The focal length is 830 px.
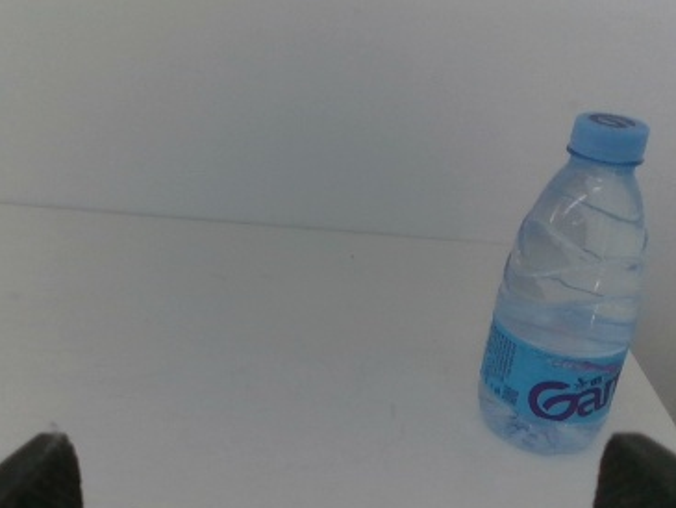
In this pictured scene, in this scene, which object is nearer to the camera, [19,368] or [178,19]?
[19,368]

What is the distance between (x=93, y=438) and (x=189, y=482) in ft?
0.184

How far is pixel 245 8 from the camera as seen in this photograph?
56.4cm

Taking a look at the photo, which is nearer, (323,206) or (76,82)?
(76,82)

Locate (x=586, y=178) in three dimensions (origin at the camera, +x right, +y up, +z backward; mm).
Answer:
(105, 32, -367)

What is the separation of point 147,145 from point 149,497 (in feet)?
1.031

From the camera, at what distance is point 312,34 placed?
0.573 metres

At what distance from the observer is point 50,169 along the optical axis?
615 millimetres

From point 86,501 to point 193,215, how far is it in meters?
0.311

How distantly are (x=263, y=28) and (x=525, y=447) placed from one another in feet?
1.063

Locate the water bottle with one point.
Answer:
[569, 301]

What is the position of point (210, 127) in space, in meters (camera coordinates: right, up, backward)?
(-0.092, 0.092, -0.602)

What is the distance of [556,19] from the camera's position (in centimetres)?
57.4

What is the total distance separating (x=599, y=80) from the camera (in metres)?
0.594

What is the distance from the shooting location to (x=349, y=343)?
500 millimetres

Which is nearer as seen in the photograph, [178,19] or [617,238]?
[617,238]

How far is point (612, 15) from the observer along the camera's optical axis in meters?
0.574

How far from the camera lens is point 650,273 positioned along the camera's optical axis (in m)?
0.662
